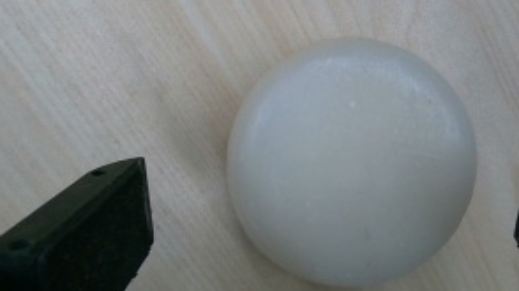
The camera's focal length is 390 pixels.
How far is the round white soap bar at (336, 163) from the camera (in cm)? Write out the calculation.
Actual size: about 6.6 cm
Edge pixels: (226, 163), (475, 163)
Size in the image = 475 - 226 = 249 px
Depth = focal length * actual size / size in the image = 390 * 6.6 / 249 = 10.3 cm
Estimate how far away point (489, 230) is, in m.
0.140
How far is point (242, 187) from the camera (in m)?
0.099
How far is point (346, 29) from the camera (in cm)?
12.3
